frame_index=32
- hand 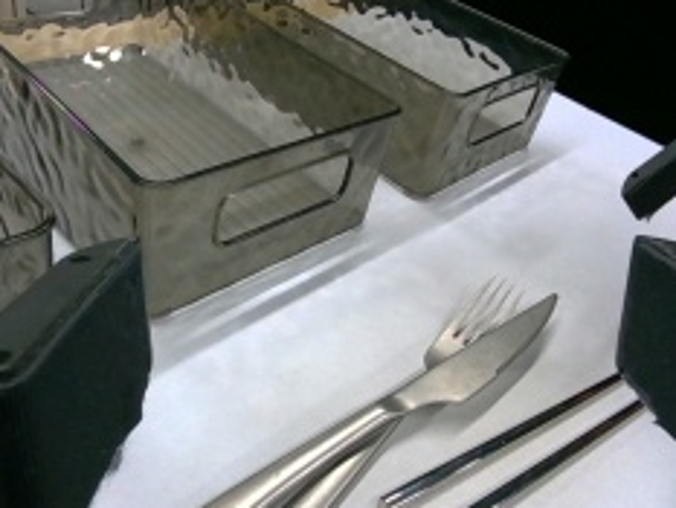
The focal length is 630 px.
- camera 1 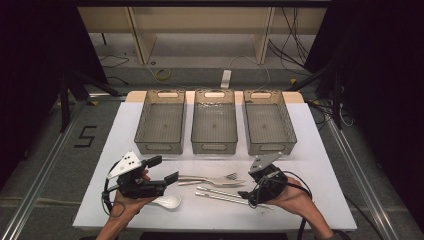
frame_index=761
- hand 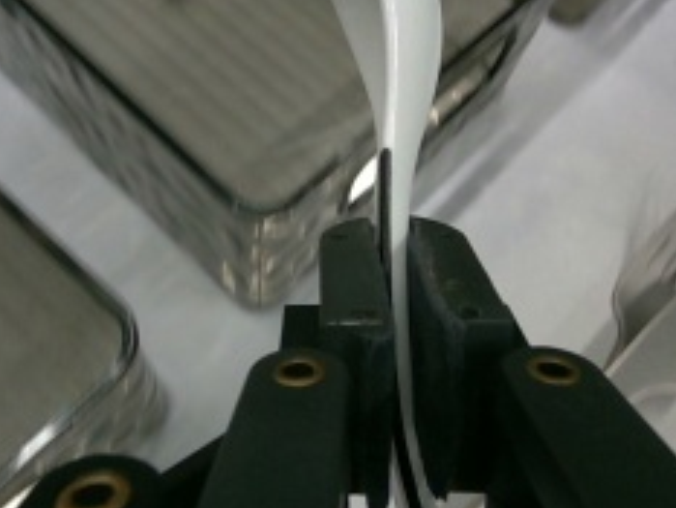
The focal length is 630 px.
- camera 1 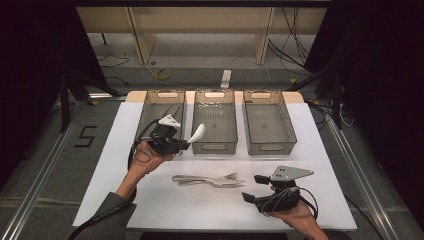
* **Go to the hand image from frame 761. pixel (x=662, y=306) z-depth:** 8.8 inches
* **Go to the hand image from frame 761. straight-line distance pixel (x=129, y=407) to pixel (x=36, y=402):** 2.1 inches
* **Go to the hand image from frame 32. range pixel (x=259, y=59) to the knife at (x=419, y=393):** 9.2 inches
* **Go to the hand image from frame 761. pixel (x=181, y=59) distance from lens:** 9.9 inches
